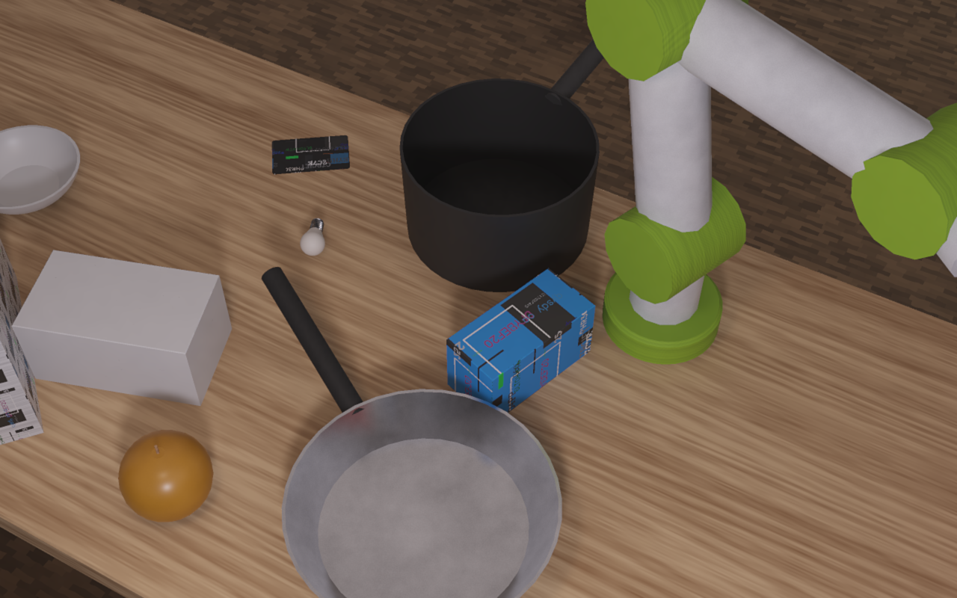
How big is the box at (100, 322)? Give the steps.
Real size ≈ 19.0 cm
Opposite edges: (20, 309), (225, 343)
Apparent size = √((225 − 20)² + (343 − 309)²) = 208 px
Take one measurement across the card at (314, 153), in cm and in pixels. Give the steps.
Real size ≈ 8.5 cm
Opposite edges: (272, 157), (348, 151)
Apparent size = √((348 − 272)² + (157 − 151)²) = 76 px
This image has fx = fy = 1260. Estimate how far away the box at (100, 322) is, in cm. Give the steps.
Distance = focal length × real size ÷ apparent size = 1260 × 19.0 ÷ 208 = 115.1 cm
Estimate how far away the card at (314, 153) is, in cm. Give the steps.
Distance = focal length × real size ÷ apparent size = 1260 × 8.5 ÷ 76 = 140.9 cm
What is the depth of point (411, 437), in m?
1.172
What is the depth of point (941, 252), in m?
0.954
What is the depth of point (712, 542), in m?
1.111
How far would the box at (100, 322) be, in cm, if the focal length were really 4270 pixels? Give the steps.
Distance = focal length × real size ÷ apparent size = 4270 × 19.0 ÷ 208 = 390.0 cm
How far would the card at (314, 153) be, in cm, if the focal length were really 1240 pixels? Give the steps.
Distance = focal length × real size ÷ apparent size = 1240 × 8.5 ÷ 76 = 138.7 cm
